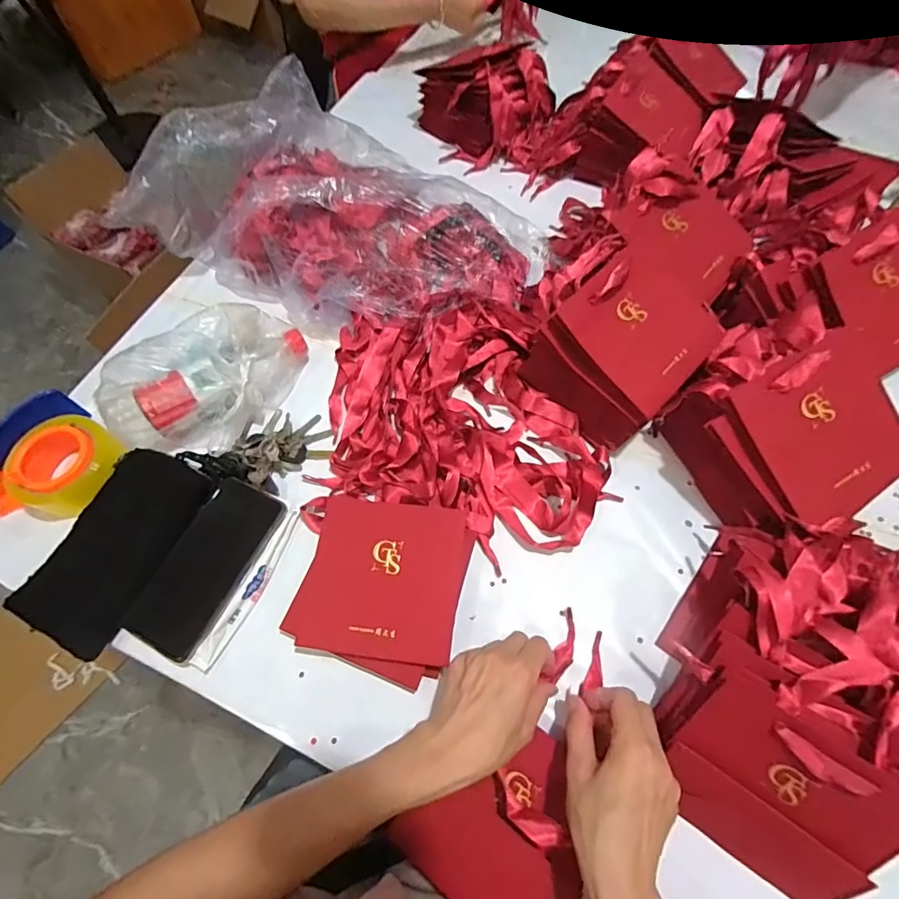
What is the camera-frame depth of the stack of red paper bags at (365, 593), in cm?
46.0
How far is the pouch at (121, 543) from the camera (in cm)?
48.5
